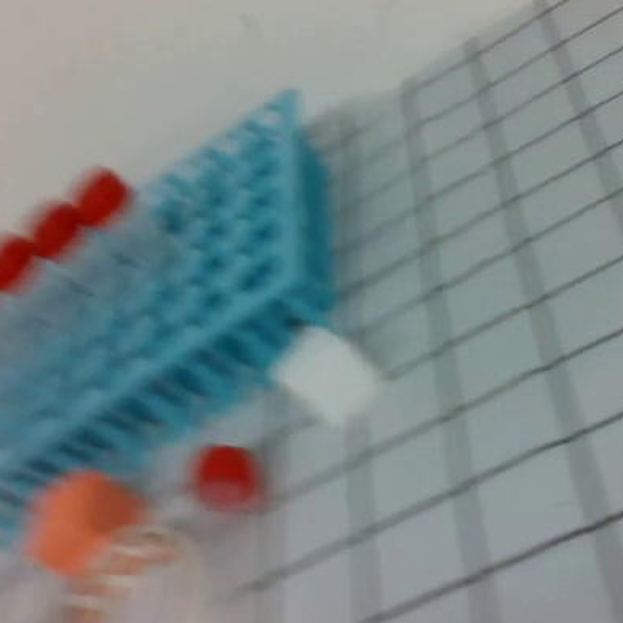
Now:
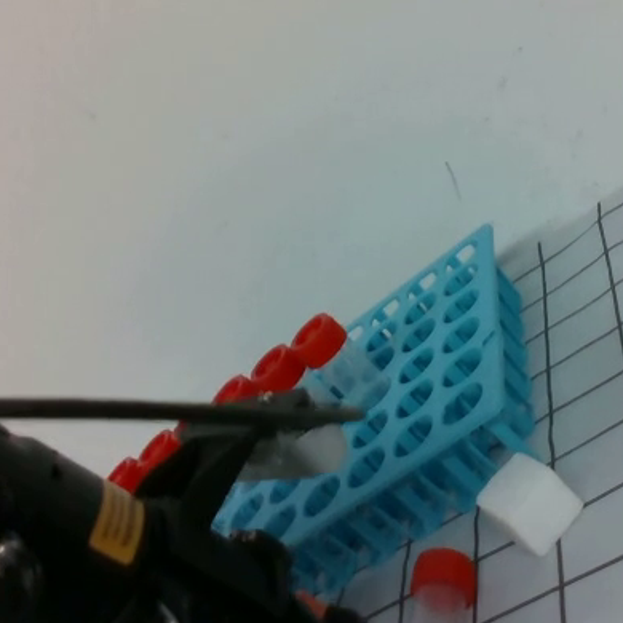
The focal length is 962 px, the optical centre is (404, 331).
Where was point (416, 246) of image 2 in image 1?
[213, 110]
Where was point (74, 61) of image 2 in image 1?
out of view
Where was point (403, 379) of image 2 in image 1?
[196, 247]
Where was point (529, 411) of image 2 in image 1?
[328, 285]
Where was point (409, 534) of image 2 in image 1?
[200, 409]
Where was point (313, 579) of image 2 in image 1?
[93, 455]
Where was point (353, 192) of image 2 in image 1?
[145, 42]
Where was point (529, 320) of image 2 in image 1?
[332, 194]
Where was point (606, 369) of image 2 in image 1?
[409, 246]
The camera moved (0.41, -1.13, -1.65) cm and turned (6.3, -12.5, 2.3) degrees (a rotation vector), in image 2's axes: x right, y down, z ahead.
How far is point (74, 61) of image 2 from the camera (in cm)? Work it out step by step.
In image 1: out of view, so can't triangulate
Estimated depth ≈ 56.2 cm
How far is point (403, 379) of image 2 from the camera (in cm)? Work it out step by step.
In image 1: (196, 247)
Lens distortion: small
With the camera's turn undone = (196, 247) rotated by (-6.3, 12.5, -2.3) degrees = (408, 358)
Parallax in y = 358 − 379 = -21 px
Pixels from centre = 358 − 331 = 27 px
Depth = (focal length × move down − pixels from centre × move ahead) / parallax = (962 × (-1.13) − 27 × (-1.65)) / (-21) = (-1087.06 − (-44.55)) / (-21) = -1042.51 / (-21) = 49.6 cm
